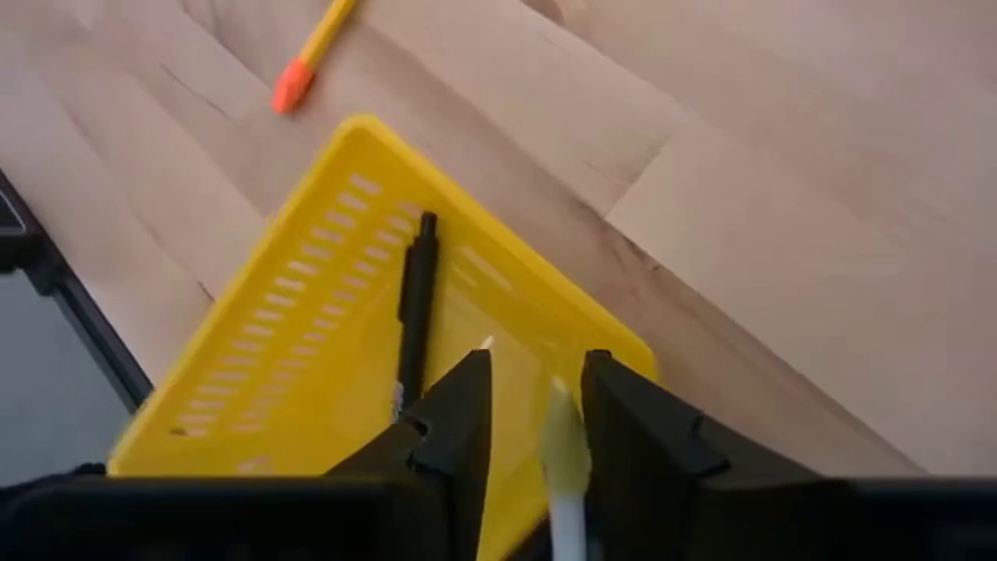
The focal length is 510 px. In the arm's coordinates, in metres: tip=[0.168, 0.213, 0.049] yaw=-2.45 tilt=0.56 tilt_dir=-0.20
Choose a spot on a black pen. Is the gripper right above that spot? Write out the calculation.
Black pen: pixel (415, 304)
Going straight down, the gripper lands at: (597, 351)
Offset right in the image ~ -0.066 m
Offset up in the image ~ 0.016 m
Image right, in the arm's axes = (cos(yaw), sin(yaw)) = (cos(-2.45), sin(-2.45)) = (-0.770, -0.638)
Image up, in the arm's axes = (-sin(yaw), cos(yaw)) = (0.638, -0.770)
Move = offset right * image right + offset up * image up = -0.066 * (-0.770, -0.638) + 0.016 * (0.638, -0.770) = (0.061, 0.030) m
Goal = tip + move = (0.168, 0.213) + (0.061, 0.030) = (0.229, 0.243) m
Length of the move = sqrt(0.061**2 + 0.030**2) = 0.068 m
Lined up (within 0.02 m)? 0.068 >= 0.02, so no
